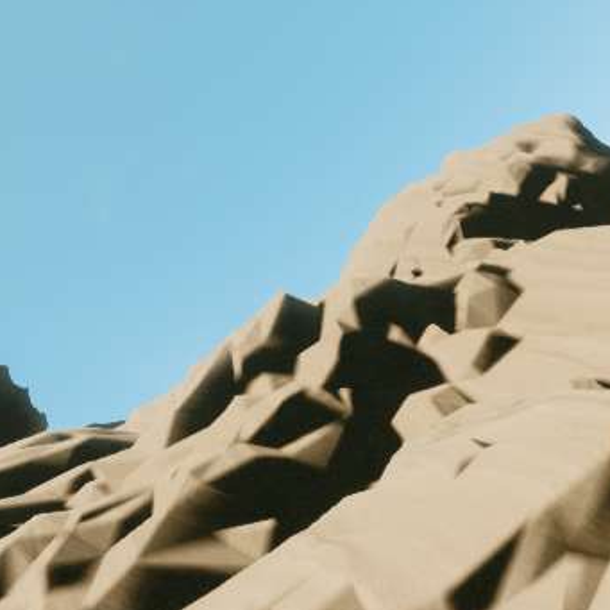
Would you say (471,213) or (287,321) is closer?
(287,321)

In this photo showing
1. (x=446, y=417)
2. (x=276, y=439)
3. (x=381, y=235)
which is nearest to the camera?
(x=446, y=417)

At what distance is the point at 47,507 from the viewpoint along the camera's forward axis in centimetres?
1241

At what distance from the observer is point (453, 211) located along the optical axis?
18325mm

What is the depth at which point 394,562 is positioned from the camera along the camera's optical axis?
6.65 meters

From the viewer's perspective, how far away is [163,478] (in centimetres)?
1107

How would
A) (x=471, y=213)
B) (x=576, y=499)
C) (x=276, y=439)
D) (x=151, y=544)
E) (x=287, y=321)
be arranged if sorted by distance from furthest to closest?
(x=471, y=213)
(x=287, y=321)
(x=276, y=439)
(x=151, y=544)
(x=576, y=499)

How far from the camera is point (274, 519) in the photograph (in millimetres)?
10427

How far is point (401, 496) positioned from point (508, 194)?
567 inches

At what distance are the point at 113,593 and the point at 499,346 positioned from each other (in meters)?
8.41

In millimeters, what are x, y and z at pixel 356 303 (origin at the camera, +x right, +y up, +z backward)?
(1186, 121, -13464)

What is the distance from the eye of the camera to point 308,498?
11142 mm

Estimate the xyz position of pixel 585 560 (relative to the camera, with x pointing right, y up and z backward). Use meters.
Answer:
(2.76, -2.46, -6.21)

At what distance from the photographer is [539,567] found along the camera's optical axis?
6221mm

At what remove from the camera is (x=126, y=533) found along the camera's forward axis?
1060 centimetres

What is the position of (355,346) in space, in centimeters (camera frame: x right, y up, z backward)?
(110, -83, -1313)

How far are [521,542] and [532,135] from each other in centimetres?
2215

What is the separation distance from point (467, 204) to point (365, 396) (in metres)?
8.88

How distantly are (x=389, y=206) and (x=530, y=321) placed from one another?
12233 mm

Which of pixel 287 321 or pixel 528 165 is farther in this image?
pixel 528 165

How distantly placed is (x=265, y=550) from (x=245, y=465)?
1.54 meters

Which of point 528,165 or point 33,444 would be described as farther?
point 528,165

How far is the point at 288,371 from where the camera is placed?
13396 millimetres
